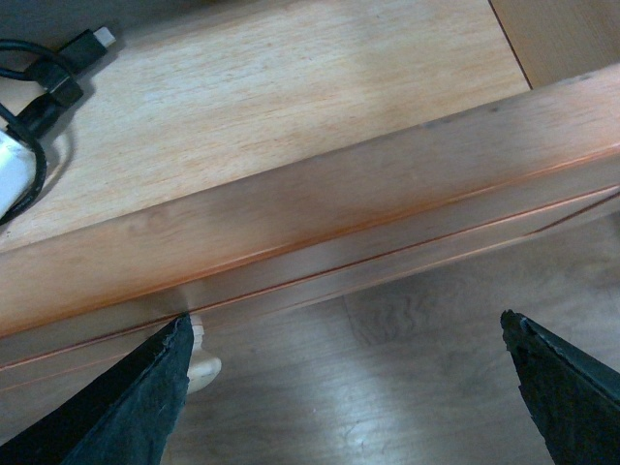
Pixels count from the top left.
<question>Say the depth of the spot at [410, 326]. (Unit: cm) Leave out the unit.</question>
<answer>44.0</answer>
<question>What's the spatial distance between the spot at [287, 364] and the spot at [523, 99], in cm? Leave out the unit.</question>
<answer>41.8</answer>
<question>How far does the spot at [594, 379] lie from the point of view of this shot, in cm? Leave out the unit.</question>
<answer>7.3</answer>
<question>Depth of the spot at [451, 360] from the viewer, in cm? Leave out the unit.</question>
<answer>42.8</answer>
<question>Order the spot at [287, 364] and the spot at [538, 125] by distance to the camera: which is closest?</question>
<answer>spot at [538, 125]</answer>
